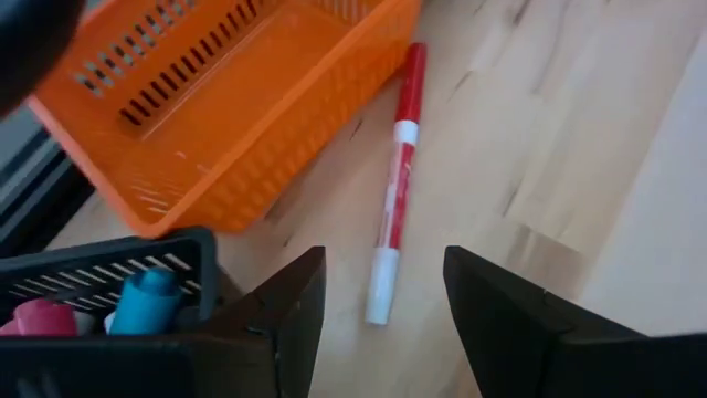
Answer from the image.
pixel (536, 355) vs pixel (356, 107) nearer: Pixel (536, 355)
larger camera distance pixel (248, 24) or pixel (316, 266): Pixel (248, 24)
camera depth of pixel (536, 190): 6.1 in
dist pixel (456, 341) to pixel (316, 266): 3.1 in
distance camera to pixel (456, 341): 5.4 in
